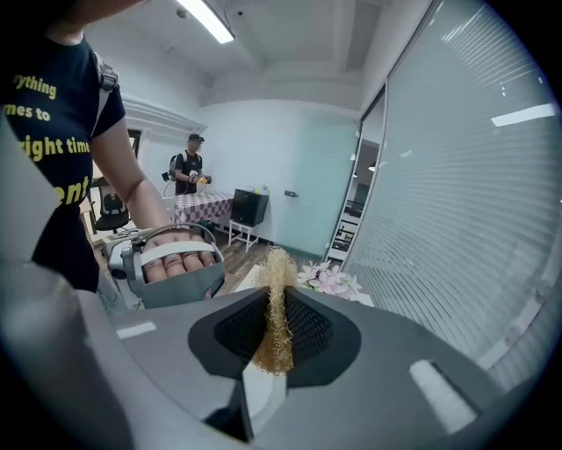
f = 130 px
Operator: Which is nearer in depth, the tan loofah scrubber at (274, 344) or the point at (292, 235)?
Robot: tan loofah scrubber at (274, 344)
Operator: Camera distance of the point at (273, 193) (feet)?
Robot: 6.9
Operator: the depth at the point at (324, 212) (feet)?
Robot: 6.5
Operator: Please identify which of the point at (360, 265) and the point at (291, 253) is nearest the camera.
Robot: point at (360, 265)
